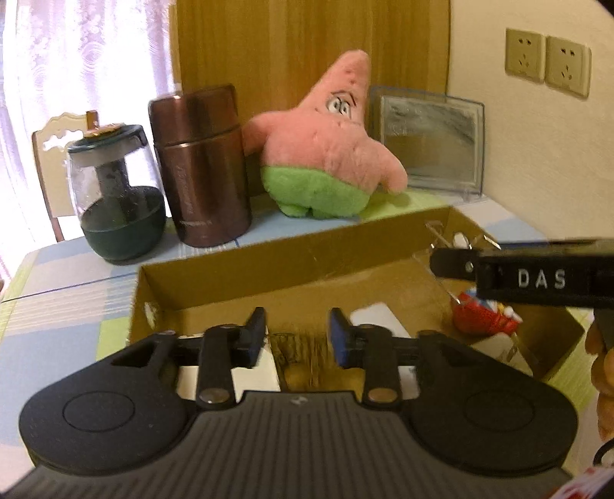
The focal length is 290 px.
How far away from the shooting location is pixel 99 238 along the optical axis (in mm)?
287

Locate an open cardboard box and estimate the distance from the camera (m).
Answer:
[307, 250], 0.270 m

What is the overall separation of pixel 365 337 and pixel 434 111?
46.7 cm

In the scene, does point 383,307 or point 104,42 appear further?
point 104,42

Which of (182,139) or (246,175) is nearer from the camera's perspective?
(182,139)

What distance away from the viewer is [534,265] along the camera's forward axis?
0.086 m

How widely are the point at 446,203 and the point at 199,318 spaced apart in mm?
417

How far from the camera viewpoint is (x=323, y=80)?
0.357 metres

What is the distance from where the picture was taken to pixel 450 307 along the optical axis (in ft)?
0.856

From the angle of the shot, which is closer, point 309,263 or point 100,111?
point 309,263

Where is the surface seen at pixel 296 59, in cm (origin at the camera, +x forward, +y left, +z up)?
(36.1, 0.5, 27.2)

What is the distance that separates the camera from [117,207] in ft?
0.983

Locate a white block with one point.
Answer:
[376, 323]

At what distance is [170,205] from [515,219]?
549 millimetres

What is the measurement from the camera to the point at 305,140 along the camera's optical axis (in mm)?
331

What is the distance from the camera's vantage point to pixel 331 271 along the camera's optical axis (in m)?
0.294

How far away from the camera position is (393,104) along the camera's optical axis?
42.5cm

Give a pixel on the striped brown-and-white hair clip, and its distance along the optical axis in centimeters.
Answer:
(307, 351), 22.4 centimeters

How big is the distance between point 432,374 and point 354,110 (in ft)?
1.226

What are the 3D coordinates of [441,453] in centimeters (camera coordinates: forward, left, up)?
(3.9, -2.7, -4.0)
